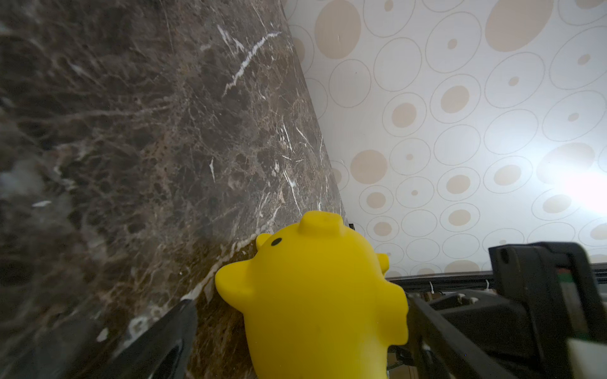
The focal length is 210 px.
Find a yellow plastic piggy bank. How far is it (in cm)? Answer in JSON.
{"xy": [321, 307], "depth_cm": 10.7}
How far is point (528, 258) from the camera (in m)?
0.107
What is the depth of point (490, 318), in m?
0.107
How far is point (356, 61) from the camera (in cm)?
51.0
